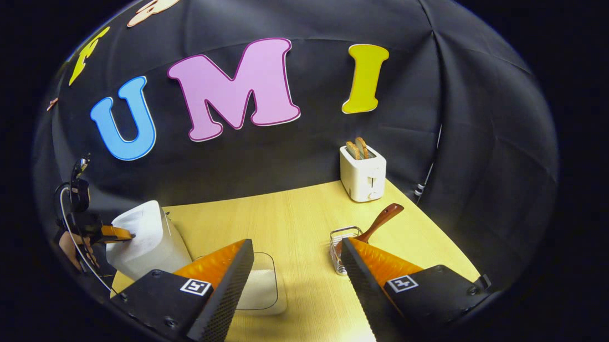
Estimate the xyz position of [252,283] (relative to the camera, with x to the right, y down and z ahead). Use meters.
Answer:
(-0.116, 0.306, 0.330)

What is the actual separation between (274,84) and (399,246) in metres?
0.614

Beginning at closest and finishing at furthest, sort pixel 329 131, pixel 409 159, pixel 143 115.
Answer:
1. pixel 143 115
2. pixel 329 131
3. pixel 409 159

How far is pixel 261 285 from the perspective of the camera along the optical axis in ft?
1.069

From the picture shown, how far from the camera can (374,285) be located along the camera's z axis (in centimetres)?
7.5

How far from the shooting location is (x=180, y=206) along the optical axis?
0.677 m

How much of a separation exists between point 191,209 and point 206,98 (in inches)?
21.61

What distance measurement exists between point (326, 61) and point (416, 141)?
526mm

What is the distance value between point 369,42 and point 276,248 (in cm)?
80.2

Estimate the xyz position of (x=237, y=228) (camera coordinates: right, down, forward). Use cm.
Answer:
(-22.5, 22.6, 54.7)

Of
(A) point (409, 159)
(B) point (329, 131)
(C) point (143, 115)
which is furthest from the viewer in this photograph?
(A) point (409, 159)

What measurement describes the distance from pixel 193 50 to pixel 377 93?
0.630 metres

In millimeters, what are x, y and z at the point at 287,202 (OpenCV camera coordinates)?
(-62, 136, 666)

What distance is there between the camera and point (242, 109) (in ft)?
1.521

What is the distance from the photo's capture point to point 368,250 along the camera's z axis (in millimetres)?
118

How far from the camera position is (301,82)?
46.6 cm

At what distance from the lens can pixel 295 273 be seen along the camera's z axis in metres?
0.373

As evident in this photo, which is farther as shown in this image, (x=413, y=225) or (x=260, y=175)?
(x=260, y=175)

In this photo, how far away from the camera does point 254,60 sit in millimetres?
381

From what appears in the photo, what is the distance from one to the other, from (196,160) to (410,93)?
2.818ft

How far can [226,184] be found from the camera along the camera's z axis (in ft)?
2.087

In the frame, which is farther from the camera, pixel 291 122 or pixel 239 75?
pixel 291 122

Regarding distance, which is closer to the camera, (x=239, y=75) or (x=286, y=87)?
(x=239, y=75)
